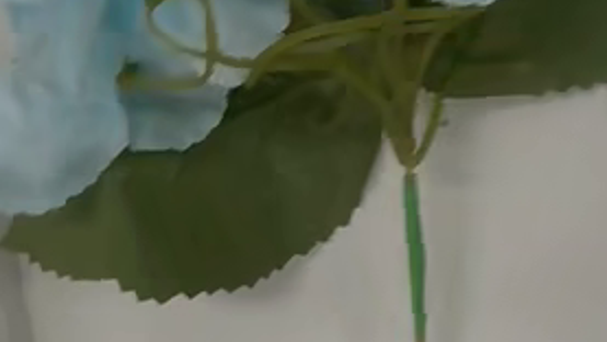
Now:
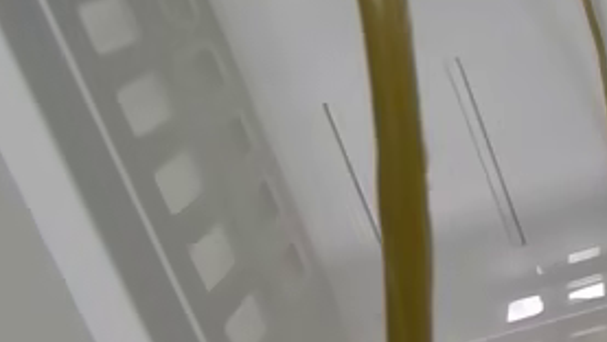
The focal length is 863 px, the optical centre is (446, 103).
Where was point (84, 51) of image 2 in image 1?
out of view
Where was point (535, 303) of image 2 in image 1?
out of view
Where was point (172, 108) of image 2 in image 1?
out of view
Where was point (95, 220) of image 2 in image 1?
out of view
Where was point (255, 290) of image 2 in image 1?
out of view
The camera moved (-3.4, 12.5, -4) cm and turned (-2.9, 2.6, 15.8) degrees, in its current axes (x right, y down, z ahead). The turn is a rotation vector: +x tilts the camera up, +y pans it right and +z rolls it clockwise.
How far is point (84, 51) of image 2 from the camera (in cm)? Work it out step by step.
Match in image 1: out of view, so can't triangulate
Estimated depth: about 23.2 cm
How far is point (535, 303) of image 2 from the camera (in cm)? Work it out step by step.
Match in image 1: out of view, so can't triangulate
Estimated depth: about 31.9 cm
